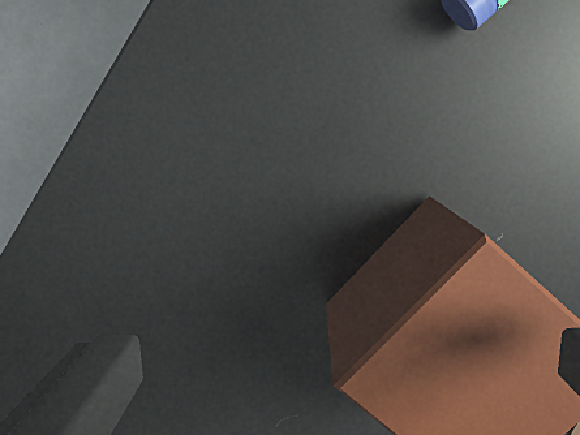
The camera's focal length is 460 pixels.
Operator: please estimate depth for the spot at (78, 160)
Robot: About 17.5 cm
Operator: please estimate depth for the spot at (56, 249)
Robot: About 18.4 cm
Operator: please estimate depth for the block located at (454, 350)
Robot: About 12.3 cm
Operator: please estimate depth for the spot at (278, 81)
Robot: About 16.6 cm
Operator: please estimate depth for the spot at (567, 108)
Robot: About 16.3 cm
